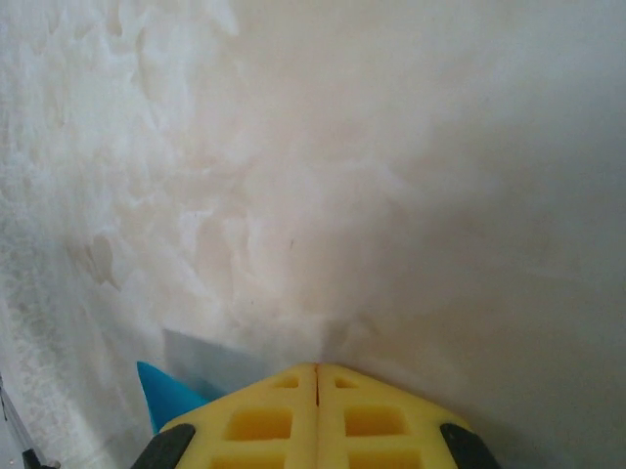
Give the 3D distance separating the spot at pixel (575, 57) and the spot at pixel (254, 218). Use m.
0.075 m

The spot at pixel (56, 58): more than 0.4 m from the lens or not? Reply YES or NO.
NO

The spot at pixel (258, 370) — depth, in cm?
11.4 cm

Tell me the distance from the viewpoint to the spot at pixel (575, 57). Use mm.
51 mm

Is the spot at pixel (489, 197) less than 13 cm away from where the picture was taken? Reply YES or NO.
YES

